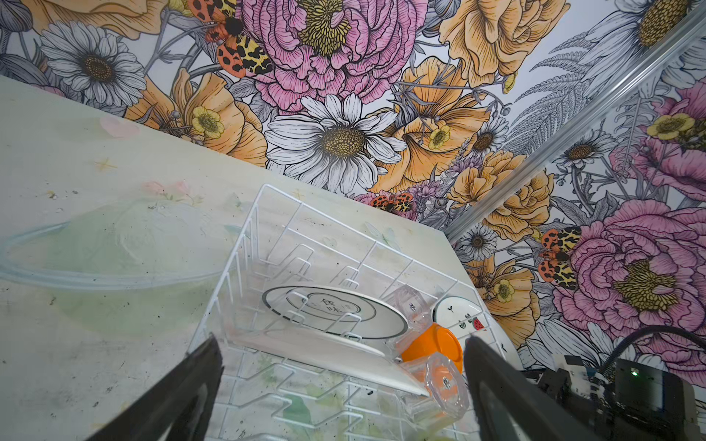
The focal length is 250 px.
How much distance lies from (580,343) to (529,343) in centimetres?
11.1

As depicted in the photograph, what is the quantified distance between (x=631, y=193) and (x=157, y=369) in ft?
3.136

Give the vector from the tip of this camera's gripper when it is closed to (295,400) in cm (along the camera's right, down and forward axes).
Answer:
(-6.0, 16.8, 21.5)

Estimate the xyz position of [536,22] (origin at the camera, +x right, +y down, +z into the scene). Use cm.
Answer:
(39.4, -36.2, 50.5)

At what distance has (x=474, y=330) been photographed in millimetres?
499

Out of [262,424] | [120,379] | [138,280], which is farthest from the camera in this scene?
[138,280]

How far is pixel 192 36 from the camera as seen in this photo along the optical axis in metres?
0.407

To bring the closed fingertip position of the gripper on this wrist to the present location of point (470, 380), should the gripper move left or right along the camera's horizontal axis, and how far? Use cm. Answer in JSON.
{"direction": "right", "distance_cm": 4.9}

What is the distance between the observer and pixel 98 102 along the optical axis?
44.2cm

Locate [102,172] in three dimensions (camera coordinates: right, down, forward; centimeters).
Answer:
(-35.3, -5.5, 36.1)

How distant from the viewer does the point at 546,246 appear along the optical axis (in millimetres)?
699

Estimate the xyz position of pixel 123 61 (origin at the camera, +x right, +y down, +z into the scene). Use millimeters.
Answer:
(-366, -234, 411)

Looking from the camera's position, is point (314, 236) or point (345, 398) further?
point (314, 236)

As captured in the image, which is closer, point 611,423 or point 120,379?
point 120,379

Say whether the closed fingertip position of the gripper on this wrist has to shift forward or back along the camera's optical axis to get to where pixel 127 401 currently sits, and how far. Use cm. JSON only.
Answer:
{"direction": "forward", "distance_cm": 13.9}

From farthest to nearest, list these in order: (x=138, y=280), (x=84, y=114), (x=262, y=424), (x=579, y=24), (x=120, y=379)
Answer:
(x=579, y=24)
(x=84, y=114)
(x=138, y=280)
(x=262, y=424)
(x=120, y=379)

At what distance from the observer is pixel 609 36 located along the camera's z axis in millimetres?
556

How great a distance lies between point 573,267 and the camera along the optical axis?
0.644m

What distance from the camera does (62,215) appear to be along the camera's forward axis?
0.301 m

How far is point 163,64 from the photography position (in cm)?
42.4

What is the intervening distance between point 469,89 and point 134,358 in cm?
72.2

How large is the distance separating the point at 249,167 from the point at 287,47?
0.773ft

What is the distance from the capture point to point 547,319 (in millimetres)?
663

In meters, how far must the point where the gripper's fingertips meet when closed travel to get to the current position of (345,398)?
0.312

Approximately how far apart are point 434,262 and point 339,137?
0.433 meters

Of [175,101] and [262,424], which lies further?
[175,101]

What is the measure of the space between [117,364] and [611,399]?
0.649 meters
